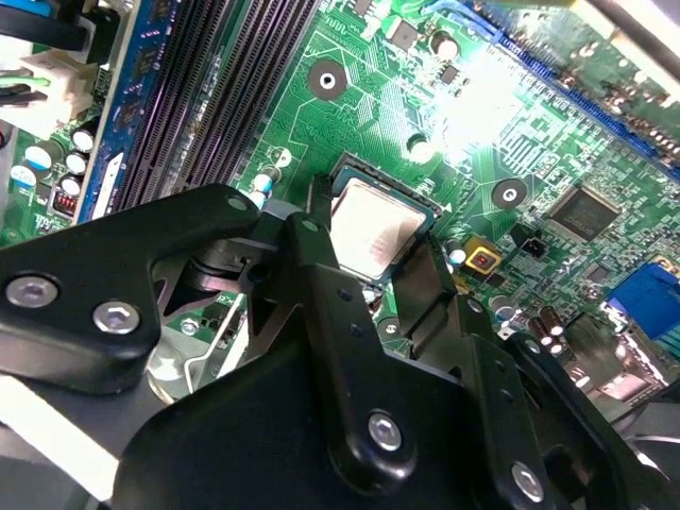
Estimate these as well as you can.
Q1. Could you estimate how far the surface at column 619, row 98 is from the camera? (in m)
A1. 0.085 metres, roughly.

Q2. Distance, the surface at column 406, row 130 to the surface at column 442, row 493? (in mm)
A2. Somewhere around 106 millimetres.

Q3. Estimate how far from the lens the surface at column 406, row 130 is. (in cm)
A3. The surface at column 406, row 130 sits about 13.8 centimetres away.

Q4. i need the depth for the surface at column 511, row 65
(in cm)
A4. Looks like 12.7 centimetres.

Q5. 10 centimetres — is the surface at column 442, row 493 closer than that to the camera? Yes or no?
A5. yes

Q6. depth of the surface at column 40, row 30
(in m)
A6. Depth: 0.092 metres.

